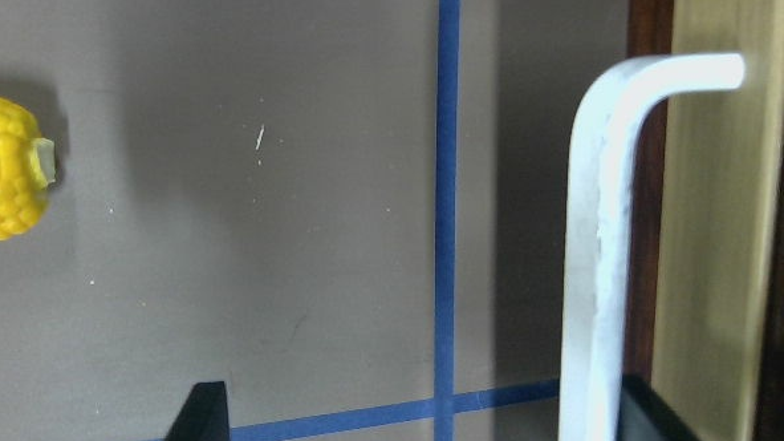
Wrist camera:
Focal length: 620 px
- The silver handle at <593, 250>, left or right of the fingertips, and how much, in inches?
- 1.4in to the right
